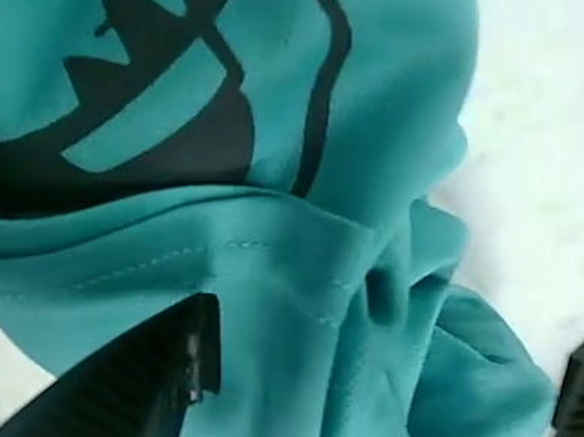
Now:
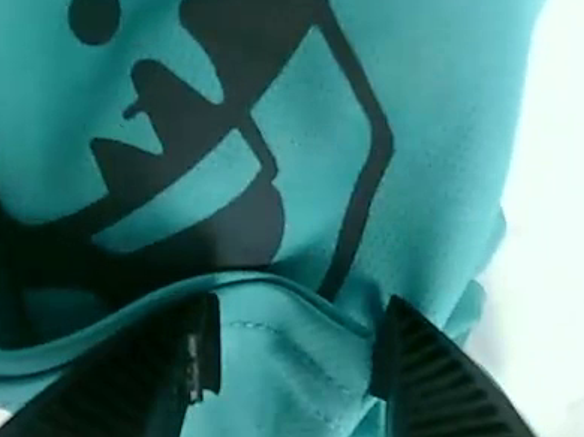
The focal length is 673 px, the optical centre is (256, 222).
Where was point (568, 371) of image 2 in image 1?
[557, 291]
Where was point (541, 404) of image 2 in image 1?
[535, 327]
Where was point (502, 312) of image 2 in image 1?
[486, 236]
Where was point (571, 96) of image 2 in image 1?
[527, 17]
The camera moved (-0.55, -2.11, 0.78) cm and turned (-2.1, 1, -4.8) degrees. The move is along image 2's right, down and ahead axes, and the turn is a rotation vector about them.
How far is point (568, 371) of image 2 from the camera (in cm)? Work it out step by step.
Match in image 1: (557, 291)
Lens distortion: small
Without the rotation = (557, 291) rotated by (2.1, -1, 4.8) degrees = (536, 290)
Disparity in y = 290 − 371 = -81 px
Pixels from centre = 290 − 222 = 68 px
Depth = (focal length × move down − pixels from centre × move ahead) ÷ disparity = (673 × (-2.11) − 68 × 0.78) ÷ (-81) = (-1420.03 − 53.04) ÷ (-81) = -1473.07 ÷ (-81) = 18.2 cm
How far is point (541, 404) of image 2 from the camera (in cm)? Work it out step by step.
Match in image 1: (535, 327)
Lens distortion: small
Without the rotation = (535, 327) rotated by (2.1, -1, 4.8) degrees = (511, 323)
Disparity in y = 323 − 404 = -81 px
Pixels from centre = 323 − 222 = 101 px
Depth = (focal length × move down − pixels from centre × move ahead) ÷ disparity = (673 × (-2.11) − 101 × 0.78) ÷ (-81) = (-1420.03 − 78.78) ÷ (-81) = -1498.81 ÷ (-81) = 18.5 cm
